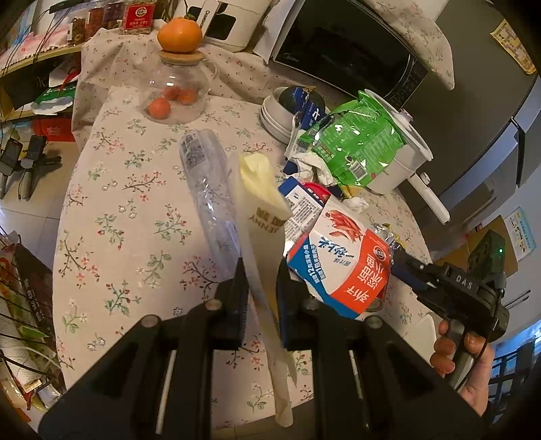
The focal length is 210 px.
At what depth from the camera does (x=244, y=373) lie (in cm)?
17.5

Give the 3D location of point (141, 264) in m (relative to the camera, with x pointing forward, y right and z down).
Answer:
(0.196, -0.131, 0.055)

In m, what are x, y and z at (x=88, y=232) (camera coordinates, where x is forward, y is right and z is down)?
(0.182, -0.204, 0.021)

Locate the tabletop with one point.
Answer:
(118, 210)

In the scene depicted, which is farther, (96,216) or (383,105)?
(383,105)

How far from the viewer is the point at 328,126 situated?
33.3 centimetres

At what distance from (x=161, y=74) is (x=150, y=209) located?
0.23 meters

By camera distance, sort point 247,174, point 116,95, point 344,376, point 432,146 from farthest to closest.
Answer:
point 432,146 > point 116,95 > point 247,174 > point 344,376

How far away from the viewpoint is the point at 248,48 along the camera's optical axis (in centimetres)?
47.0

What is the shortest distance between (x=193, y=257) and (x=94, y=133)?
27.8cm

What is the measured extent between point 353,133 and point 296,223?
0.21 meters

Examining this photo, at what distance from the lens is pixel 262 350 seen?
197 mm

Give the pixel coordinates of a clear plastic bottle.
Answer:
(206, 189)

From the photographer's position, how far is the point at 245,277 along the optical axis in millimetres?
92

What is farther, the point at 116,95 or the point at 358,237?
the point at 116,95

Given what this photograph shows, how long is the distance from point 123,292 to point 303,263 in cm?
20.7

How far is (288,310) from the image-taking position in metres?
0.07

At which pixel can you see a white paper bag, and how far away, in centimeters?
(260,216), 8.7 centimeters

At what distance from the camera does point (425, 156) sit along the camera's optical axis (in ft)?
1.03

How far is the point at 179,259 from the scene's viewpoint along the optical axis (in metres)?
0.22
